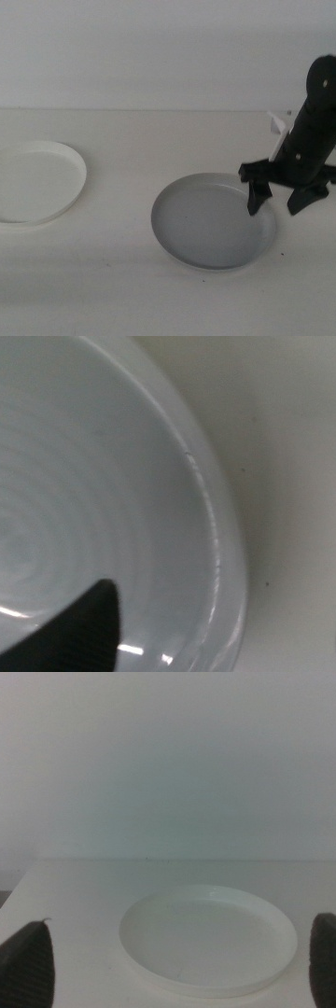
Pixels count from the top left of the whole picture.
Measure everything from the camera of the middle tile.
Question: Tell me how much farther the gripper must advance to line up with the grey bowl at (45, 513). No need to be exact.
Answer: 5 cm

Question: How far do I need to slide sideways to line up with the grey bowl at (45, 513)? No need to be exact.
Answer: left: 7 cm

